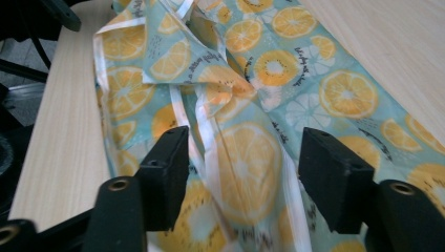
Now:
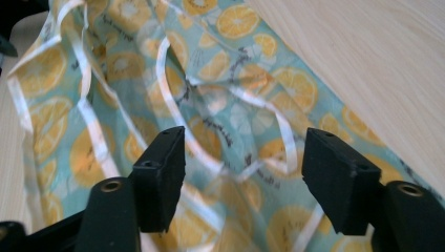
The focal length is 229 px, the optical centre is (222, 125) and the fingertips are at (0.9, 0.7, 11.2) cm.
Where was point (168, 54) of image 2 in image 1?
[227, 48]
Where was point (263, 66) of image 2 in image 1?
[321, 67]
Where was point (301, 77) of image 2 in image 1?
[360, 81]
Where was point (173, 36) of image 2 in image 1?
[230, 31]
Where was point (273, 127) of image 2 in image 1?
[330, 126]
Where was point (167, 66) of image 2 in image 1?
[226, 60]
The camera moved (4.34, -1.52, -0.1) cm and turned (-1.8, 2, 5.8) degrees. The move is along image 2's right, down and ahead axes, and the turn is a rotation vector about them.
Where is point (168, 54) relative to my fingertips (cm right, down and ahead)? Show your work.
Match in image 1: (227, 48)
Lens distortion: small
Corrected for the turn = (227, 48) rotated by (1.8, -2, -5.8) degrees = (211, 40)
Parallax in x = 211 − 168 = 43 px
Pixels from centre = 211 − 222 = -11 px
Depth = (focal length × move right − pixels from centre × move ahead) ÷ parallax = (229 × 4.34 − (-11) × (-0.1)) ÷ 43 = (993.86 − 1.1) ÷ 43 = 992.76 ÷ 43 = 23.1 cm
Right of the camera = (x − centre x) × depth ÷ focal length = (168 − 222) × 23.1 ÷ 229 = -5.4 cm
Down from the camera = (y − centre y) × depth ÷ focal length = (54 − 125) × 23.1 ÷ 229 = -7.2 cm
Offset = (right, down, depth) − fingertips = (-5.4, -7.2, 23.1) − (0.9, 0.7, 11.2) = (-6.3, -7.9, 11.9) cm
If I closed now, would that point be between the fingertips? no
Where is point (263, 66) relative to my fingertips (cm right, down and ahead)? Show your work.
Match in image 1: (321, 67)
Lens distortion: small
Corrected for the turn = (321, 67) rotated by (1.8, -2, -5.8) degrees = (306, 51)
Parallax in x = 306 − 263 = 43 px
Pixels from centre = 306 − 222 = 84 px
Depth = (focal length × move right − pixels from centre × move ahead) ÷ parallax = (229 × 4.34 − 84 × (-0.1)) ÷ 43 = (993.86 − (-8.4)) ÷ 43 = 1002.26 ÷ 43 = 23.3 cm
Right of the camera = (x − centre x) × depth ÷ focal length = (263 − 222) × 23.3 ÷ 229 = 4.2 cm
Down from the camera = (y − centre y) × depth ÷ focal length = (66 − 125) × 23.3 ÷ 229 = -6.0 cm
Offset = (right, down, depth) − fingertips = (4.2, -6.0, 23.3) − (0.9, 0.7, 11.2) = (3.3, -6.7, 12.1) cm
If I closed now, would that point be between the fingertips? no
